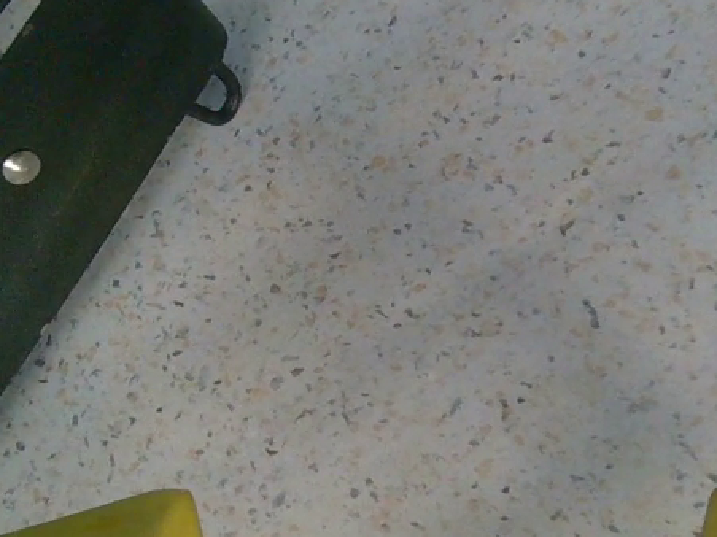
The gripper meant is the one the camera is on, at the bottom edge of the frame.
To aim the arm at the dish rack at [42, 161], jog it 0.093 m left and 0.037 m up.
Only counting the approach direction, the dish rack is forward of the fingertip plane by 0.070 m.
